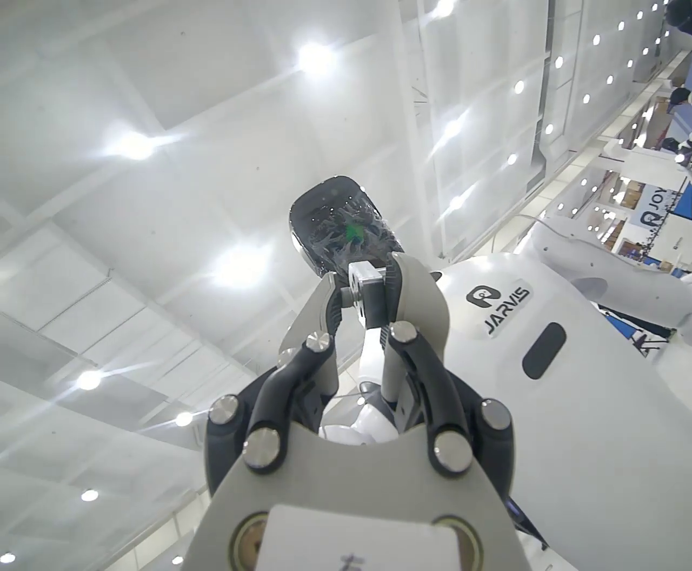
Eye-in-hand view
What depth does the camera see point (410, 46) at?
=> It's roughly 2.94 metres from the lens.
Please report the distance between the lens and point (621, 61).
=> 4.32 metres.
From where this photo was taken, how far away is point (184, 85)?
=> 2.43 metres or so.
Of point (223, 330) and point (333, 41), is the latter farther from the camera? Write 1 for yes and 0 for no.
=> 0
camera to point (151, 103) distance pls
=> Roughly 2.39 metres from the viewpoint.
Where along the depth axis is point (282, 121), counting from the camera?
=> About 2.92 metres.
